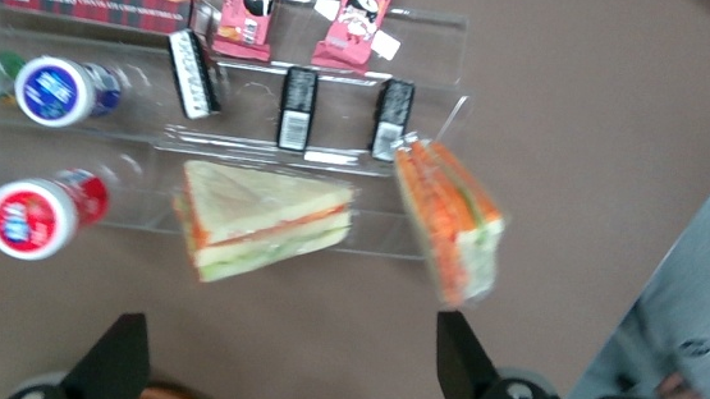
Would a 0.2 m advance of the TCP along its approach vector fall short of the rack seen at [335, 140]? Yes.
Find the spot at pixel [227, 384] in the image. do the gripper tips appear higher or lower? Higher.
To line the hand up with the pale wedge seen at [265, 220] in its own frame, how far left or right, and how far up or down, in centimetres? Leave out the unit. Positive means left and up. 3.6, -2.3
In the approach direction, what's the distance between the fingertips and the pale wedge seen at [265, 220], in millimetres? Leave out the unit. 194
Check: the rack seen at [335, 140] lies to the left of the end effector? No.
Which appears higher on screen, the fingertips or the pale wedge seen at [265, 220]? The pale wedge seen at [265, 220].
